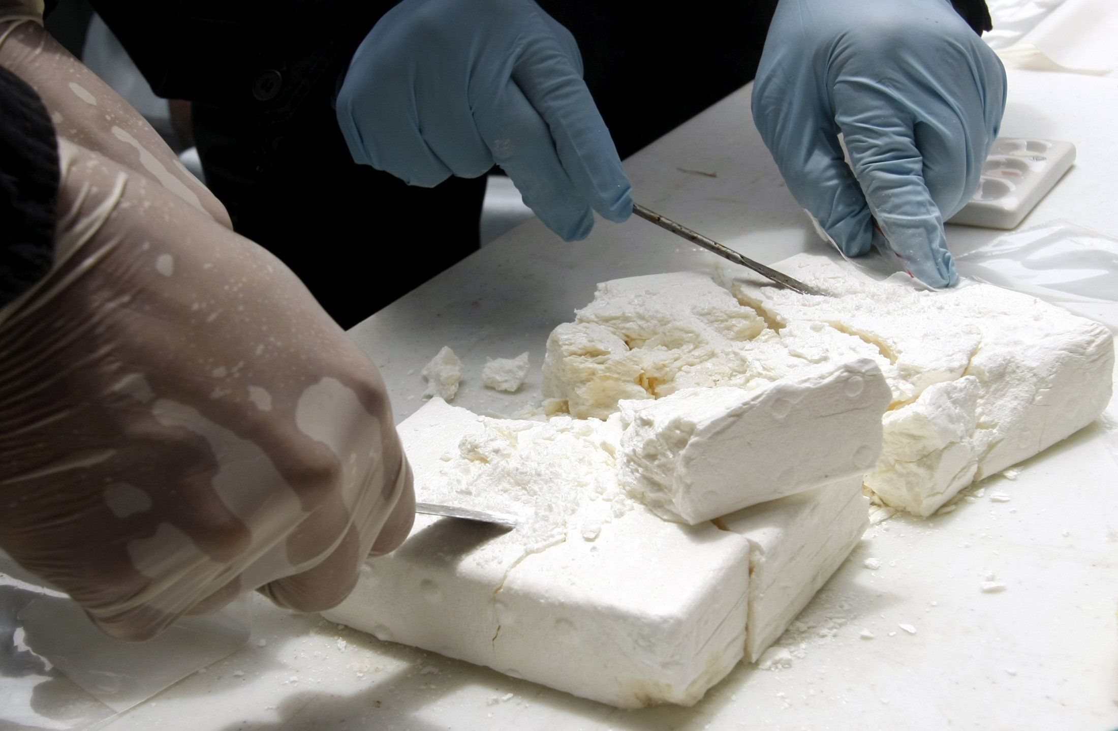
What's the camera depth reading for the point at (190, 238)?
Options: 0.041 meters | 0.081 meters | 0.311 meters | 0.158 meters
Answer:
0.311 meters
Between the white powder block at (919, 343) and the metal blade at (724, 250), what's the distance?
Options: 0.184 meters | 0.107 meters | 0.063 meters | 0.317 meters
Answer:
0.107 meters
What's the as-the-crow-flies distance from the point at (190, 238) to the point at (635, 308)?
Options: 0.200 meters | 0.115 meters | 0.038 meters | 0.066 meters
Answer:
0.200 meters
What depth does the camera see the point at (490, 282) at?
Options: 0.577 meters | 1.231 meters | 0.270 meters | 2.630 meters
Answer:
0.577 meters
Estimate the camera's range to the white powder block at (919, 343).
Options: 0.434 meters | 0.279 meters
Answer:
0.434 meters
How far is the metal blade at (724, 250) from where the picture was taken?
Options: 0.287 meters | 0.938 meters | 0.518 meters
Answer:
0.518 meters
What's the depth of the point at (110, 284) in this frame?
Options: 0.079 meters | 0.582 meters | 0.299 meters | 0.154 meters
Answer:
0.299 meters
